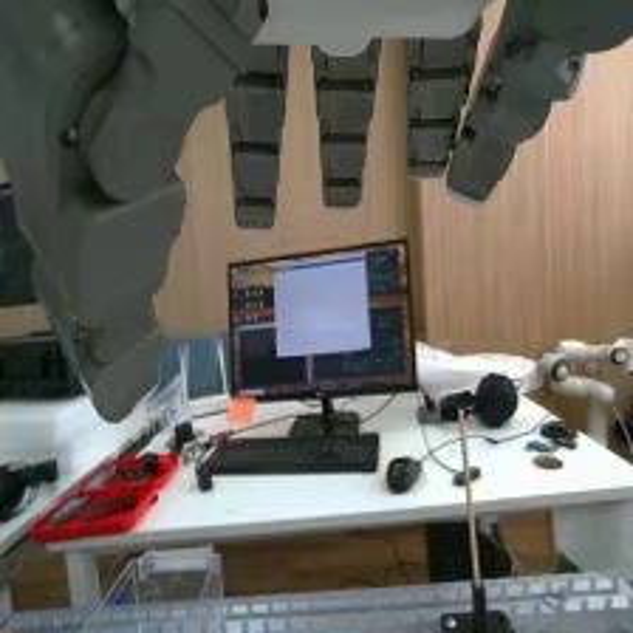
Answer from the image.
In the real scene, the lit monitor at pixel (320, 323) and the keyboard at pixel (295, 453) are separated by 0.288 meters, point to point.
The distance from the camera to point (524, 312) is 2.521 meters.
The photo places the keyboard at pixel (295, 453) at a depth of 0.957 meters.
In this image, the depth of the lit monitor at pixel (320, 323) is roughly 1.103 meters.
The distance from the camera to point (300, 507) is 0.765 meters.
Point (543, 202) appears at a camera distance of 2.503 meters.
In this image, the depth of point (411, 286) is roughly 1.062 meters.
